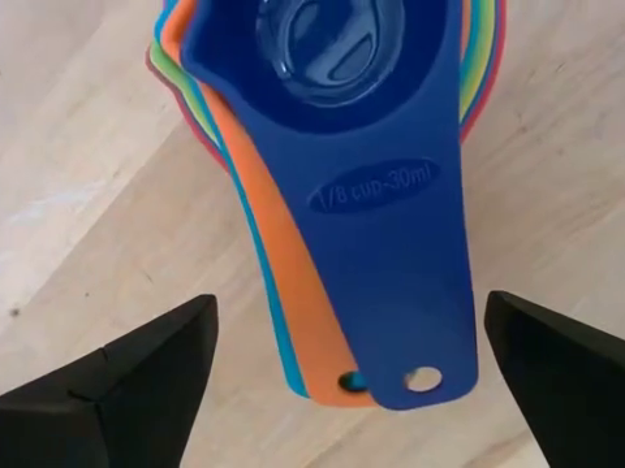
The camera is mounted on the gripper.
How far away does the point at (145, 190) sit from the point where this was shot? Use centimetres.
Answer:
17.2
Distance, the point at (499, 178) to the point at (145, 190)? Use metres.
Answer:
0.139
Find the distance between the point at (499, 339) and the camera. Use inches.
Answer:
3.9
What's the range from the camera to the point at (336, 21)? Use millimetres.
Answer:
89
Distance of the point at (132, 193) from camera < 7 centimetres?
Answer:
No.
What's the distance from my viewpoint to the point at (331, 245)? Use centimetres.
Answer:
9.7
